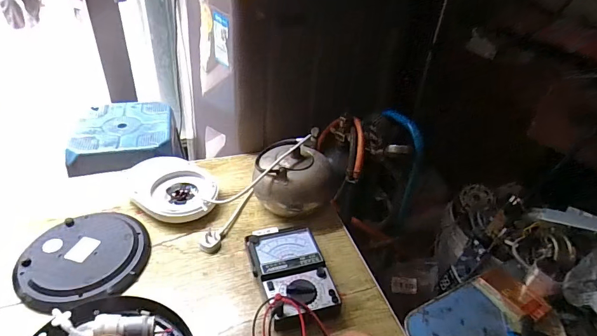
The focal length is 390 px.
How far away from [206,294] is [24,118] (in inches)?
82.61

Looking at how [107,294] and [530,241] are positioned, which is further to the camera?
[530,241]

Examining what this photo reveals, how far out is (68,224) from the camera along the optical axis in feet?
2.359

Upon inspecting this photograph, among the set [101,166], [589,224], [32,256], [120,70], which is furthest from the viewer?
[120,70]

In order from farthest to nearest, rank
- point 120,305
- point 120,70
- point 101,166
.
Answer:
1. point 120,70
2. point 101,166
3. point 120,305

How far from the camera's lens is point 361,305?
629mm

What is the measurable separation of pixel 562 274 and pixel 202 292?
580 mm

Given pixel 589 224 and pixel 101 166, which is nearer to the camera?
pixel 589 224

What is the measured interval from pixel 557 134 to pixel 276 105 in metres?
0.618

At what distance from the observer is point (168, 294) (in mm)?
619

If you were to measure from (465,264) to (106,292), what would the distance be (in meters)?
0.753

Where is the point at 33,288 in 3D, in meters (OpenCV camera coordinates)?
(-0.427, 0.194, 0.612)

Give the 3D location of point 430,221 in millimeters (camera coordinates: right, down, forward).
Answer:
(358, 145, 1057)

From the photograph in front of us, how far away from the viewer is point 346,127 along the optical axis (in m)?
0.902

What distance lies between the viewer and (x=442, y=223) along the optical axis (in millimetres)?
1011

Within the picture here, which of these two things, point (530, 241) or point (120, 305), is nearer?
point (120, 305)

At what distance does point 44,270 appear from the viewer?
634 millimetres

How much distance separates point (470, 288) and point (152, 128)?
840mm

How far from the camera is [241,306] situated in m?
0.615

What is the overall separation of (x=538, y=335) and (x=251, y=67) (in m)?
0.716

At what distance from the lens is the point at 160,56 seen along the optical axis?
1.409m

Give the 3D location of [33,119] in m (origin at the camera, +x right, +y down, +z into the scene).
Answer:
(-1.507, -0.278, 2.167)

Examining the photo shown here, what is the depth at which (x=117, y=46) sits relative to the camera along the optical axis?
4.159 ft
